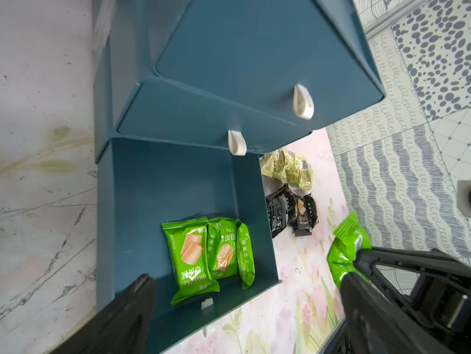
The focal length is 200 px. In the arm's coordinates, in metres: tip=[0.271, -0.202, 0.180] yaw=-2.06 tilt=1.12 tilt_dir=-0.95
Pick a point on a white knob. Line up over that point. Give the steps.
White knob: pixel (302, 97)
Spot straight below the gripper: (140, 283)
Gap right in the image ≈ 0.021 m
Gap up in the image ≈ 0.107 m
Image right, in the arm's axes = (cos(yaw), sin(yaw)) = (cos(-2.06), sin(-2.06)) = (-0.470, -0.883)
Image up, in the arm's axes = (-sin(yaw), cos(yaw)) = (0.883, -0.470)
Move = gap right * image right + gap up * image up = 0.021 * (-0.470, -0.883) + 0.107 * (0.883, -0.470) = (0.085, -0.069) m
Target = tip + move = (0.271, -0.202) + (0.085, -0.069) = (0.356, -0.271) m
Distance to move = sqrt(0.085^2 + (-0.069)^2) = 0.109 m
Lined up to begin with (within 0.02 m)? 0.109 >= 0.02, so no
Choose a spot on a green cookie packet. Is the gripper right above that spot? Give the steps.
Green cookie packet: pixel (186, 234)
Spot straight below the gripper: (140, 283)
Gap right in the image ≈ 0.035 m
Gap up in the image ≈ 0.048 m
Image right, in the arm's axes = (cos(yaw), sin(yaw)) = (cos(-2.06), sin(-2.06)) = (-0.470, -0.883)
Image up, in the arm's axes = (-sin(yaw), cos(yaw)) = (0.883, -0.470)
Move = gap right * image right + gap up * image up = 0.035 * (-0.470, -0.883) + 0.048 * (0.883, -0.470) = (0.026, -0.053) m
Target = tip + move = (0.271, -0.202) + (0.026, -0.053) = (0.297, -0.255) m
Distance to move = sqrt(0.026^2 + (-0.053)^2) = 0.059 m
Lined up (within 0.02 m)? 0.059 >= 0.02, so no
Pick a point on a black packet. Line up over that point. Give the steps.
Black packet: pixel (280, 201)
Spot straight below the gripper: (140, 283)
Gap right in the image ≈ 0.191 m
Gap up in the image ≈ 0.118 m
Image right, in the arm's axes = (cos(yaw), sin(yaw)) = (cos(-2.06), sin(-2.06)) = (-0.470, -0.883)
Image up, in the arm's axes = (-sin(yaw), cos(yaw)) = (0.883, -0.470)
Move = gap right * image right + gap up * image up = 0.191 * (-0.470, -0.883) + 0.118 * (0.883, -0.470) = (0.014, -0.224) m
Target = tip + move = (0.271, -0.202) + (0.014, -0.224) = (0.285, -0.426) m
Distance to move = sqrt(0.014^2 + (-0.224)^2) = 0.224 m
Lined up to begin with (within 0.02 m)? 0.224 >= 0.02, so no
